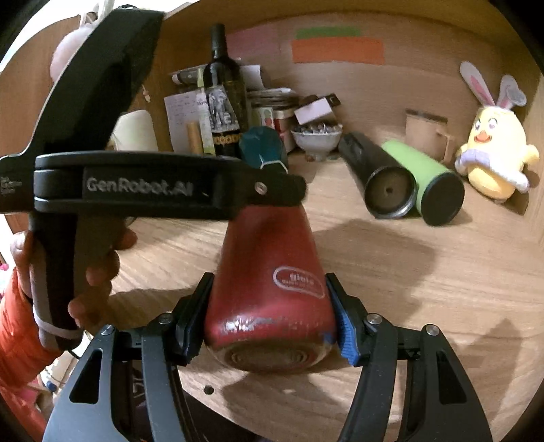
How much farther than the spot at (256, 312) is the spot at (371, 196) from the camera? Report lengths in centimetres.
13.1 cm
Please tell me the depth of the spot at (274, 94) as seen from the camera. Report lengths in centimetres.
34.0 cm
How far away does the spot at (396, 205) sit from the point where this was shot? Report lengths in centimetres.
20.4 cm
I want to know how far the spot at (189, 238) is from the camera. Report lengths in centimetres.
21.4 cm
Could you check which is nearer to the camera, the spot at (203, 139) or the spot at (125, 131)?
the spot at (125, 131)
